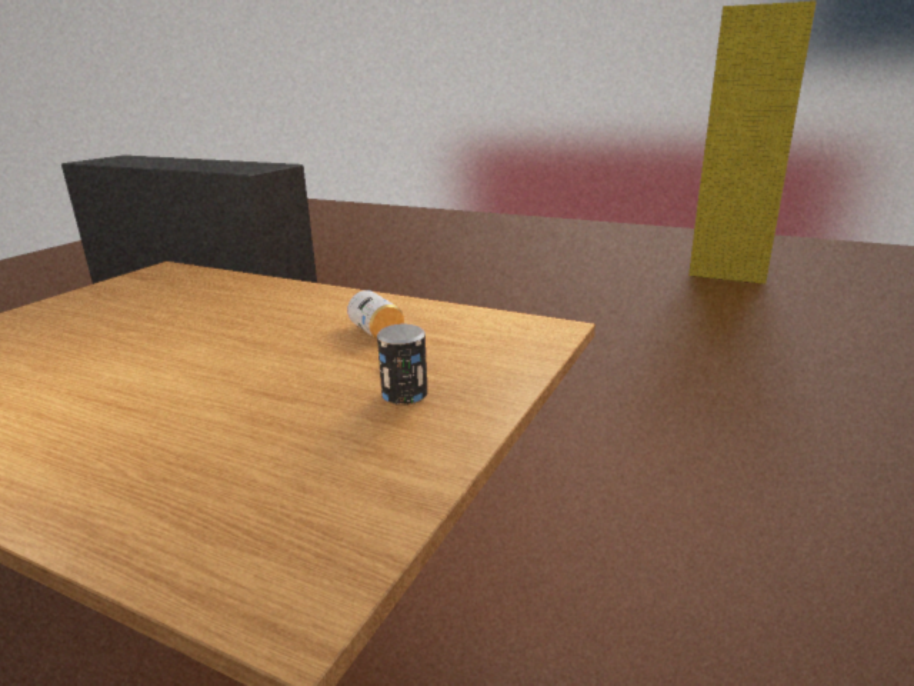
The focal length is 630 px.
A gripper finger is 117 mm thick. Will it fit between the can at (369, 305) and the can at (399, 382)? Yep
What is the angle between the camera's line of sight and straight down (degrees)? 67
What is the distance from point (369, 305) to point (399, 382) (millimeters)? 291
